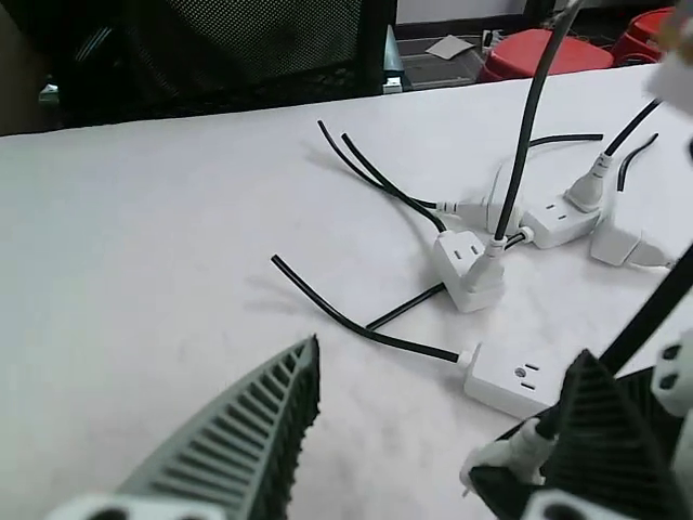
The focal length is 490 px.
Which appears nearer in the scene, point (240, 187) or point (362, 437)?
point (362, 437)

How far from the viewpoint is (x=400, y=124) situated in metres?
0.36

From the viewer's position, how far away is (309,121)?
1.191 ft

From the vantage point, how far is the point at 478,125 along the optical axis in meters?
0.36

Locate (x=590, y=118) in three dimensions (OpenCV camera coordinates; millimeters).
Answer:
(194, -102, 375)

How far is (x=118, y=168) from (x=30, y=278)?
93 mm

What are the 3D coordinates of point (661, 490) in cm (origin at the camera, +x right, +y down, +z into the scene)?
(5.3, 3.9, 8.0)

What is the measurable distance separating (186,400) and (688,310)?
273 millimetres

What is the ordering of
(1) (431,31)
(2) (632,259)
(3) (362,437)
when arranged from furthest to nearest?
(1) (431,31)
(2) (632,259)
(3) (362,437)

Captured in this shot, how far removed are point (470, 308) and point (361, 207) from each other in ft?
0.31

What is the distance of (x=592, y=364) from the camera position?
0.359 ft

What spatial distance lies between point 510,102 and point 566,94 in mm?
49

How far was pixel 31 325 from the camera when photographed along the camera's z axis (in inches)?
10.23

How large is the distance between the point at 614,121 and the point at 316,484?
0.34 metres

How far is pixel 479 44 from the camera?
1.79 metres

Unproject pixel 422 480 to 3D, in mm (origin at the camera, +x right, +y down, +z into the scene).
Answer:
(39, 100, 218)

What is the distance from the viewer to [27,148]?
0.34 m

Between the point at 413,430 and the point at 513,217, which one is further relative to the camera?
the point at 513,217

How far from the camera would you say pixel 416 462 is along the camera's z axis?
8.73 inches

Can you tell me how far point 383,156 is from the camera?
34.0 cm

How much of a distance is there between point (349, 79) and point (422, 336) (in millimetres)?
338

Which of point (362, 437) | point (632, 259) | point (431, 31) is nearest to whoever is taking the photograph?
point (362, 437)

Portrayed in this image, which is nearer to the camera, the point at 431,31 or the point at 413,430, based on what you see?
the point at 413,430
